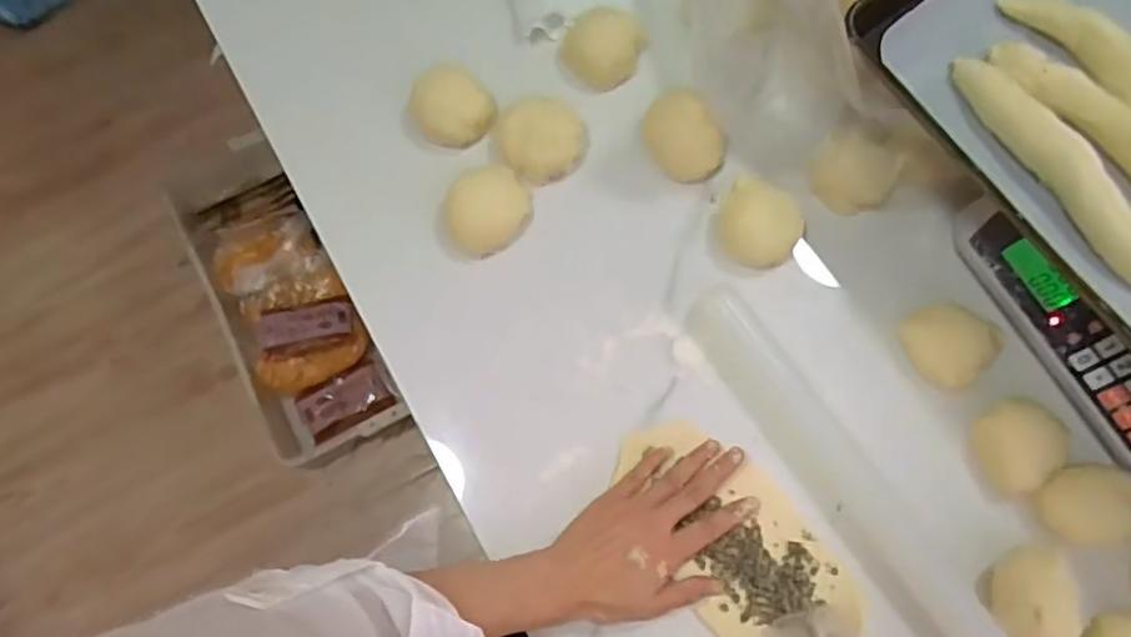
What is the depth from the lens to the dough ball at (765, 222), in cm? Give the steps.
Opposite edges: (720, 202), (795, 246)
Physical size parallel to the image plane ≈ 6.9 cm
Size in the image = √((795 − 720)² + (246 − 202)²) = 87 px
Focal length ≈ 740 px
Depth = focal length × physical size / size in the image = 740 × 6.9 / 87 = 58.7 cm
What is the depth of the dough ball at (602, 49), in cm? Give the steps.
Opposite edges: (560, 48), (643, 48)
Physical size parallel to the image plane ≈ 7.0 cm
Size in the image = 643 − 560 = 83 px
Depth = focal length × physical size / size in the image = 740 × 7.0 / 83 = 62.4 cm
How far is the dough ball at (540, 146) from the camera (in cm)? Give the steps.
Opposite edges: (494, 139), (587, 139)
Physical size parallel to the image plane ≈ 7.6 cm
Size in the image = 587 − 494 = 93 px
Depth = focal length × physical size / size in the image = 740 × 7.6 / 93 = 60.5 cm
